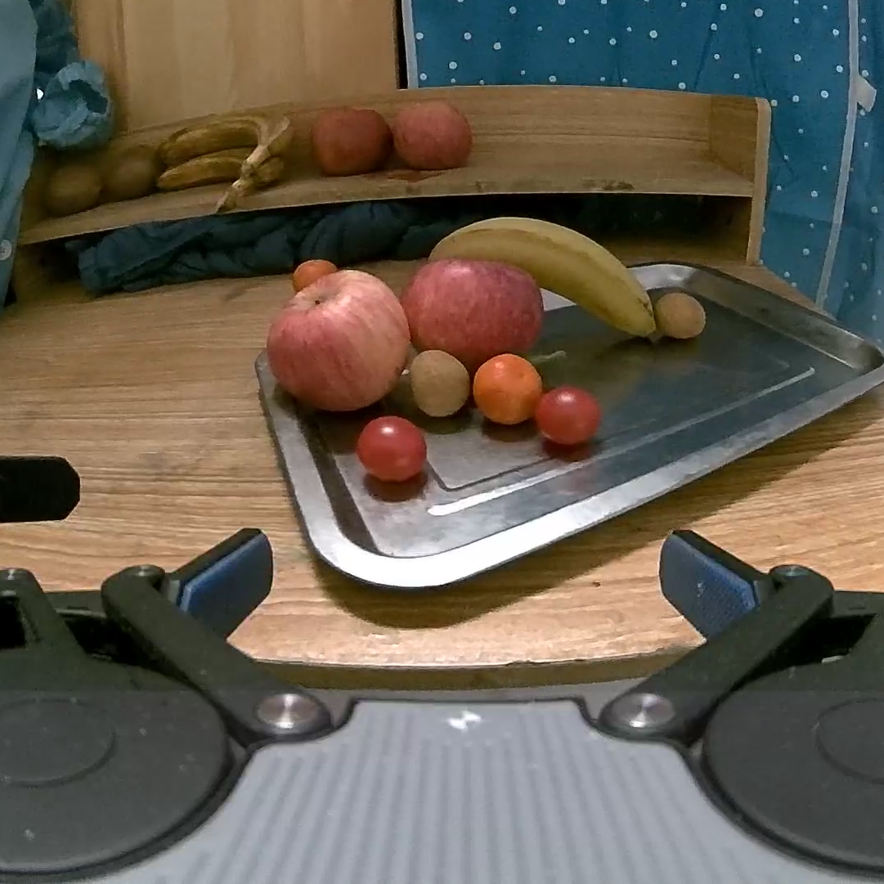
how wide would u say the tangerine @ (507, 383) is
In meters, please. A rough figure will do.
0.03
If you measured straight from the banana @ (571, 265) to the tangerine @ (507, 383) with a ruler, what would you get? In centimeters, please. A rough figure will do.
9
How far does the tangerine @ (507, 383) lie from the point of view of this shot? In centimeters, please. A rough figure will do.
25
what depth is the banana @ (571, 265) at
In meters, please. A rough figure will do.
0.30
